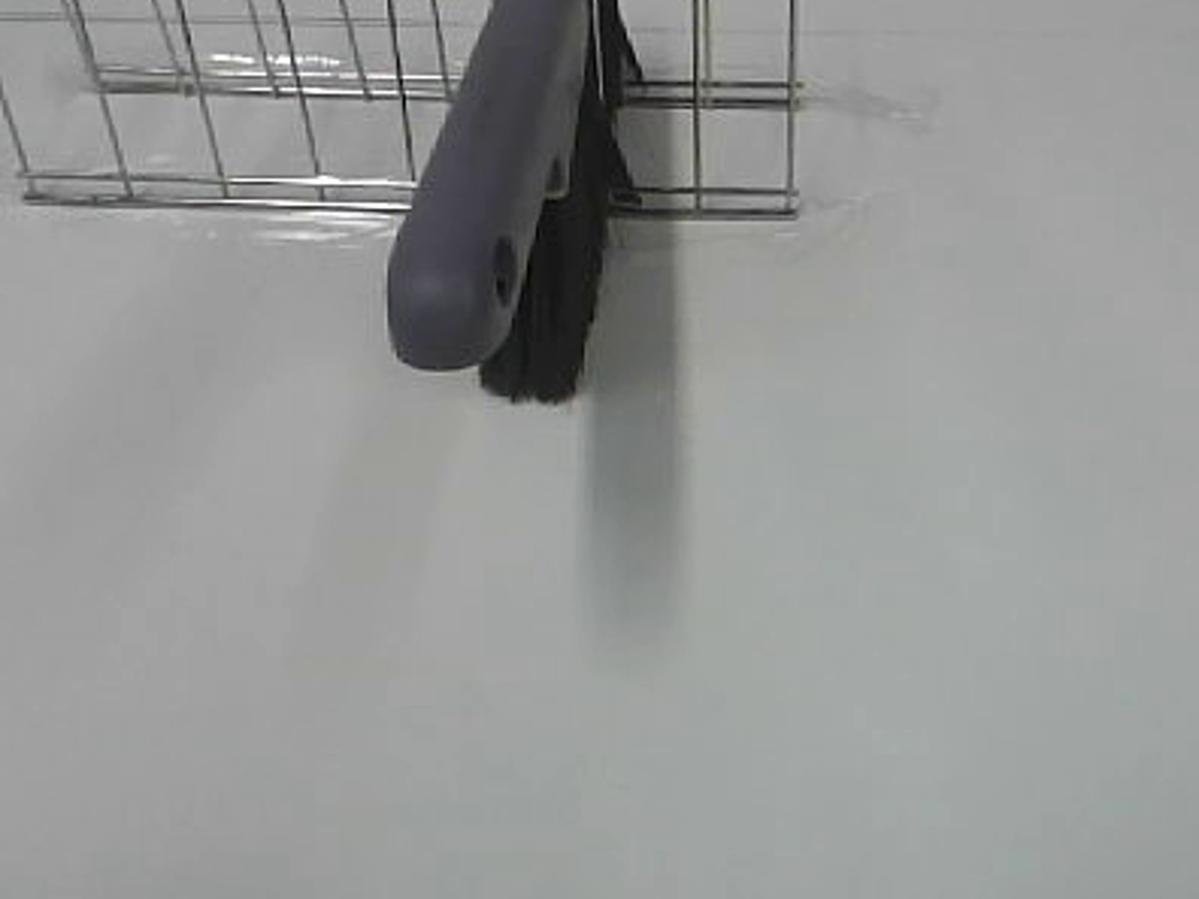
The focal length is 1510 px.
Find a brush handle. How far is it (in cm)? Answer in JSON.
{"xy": [455, 273], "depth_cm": 34.8}
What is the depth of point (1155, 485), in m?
0.51
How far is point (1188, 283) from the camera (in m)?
0.58
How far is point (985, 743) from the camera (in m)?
0.43
